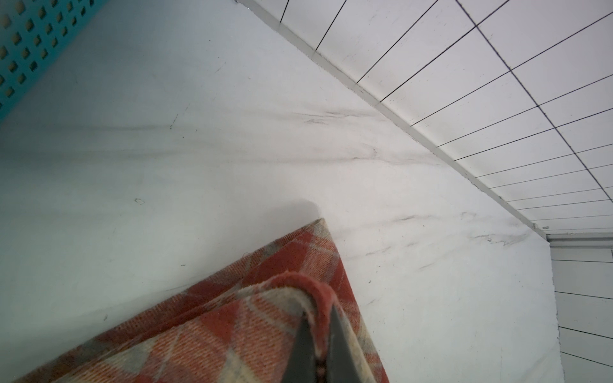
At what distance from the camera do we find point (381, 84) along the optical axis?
1.061ft

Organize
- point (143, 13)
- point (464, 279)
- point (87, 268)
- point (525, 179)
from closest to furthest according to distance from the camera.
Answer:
point (87, 268) < point (143, 13) < point (464, 279) < point (525, 179)

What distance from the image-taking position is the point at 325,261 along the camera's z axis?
0.752 ft

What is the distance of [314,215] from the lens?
244 mm

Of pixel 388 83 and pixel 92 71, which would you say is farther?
pixel 388 83

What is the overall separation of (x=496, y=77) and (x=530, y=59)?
0.106 feet

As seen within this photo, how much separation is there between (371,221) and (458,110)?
0.215 meters

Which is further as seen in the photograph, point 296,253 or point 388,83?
point 388,83

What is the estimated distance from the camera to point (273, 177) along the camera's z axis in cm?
22.7

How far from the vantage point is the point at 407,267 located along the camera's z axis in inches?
11.89

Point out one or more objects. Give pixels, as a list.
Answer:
- teal perforated basket (26,49)
- plaid skirt (232,331)

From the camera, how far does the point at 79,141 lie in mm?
158

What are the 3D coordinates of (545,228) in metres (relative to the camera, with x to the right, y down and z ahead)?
(0.595, 0.088, 0.550)

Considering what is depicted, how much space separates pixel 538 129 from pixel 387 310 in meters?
0.338

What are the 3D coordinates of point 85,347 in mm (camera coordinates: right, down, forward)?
(-151, 96, 141)

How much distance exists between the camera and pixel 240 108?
223 mm

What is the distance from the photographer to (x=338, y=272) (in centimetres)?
23.3

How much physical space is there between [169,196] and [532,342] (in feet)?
2.271
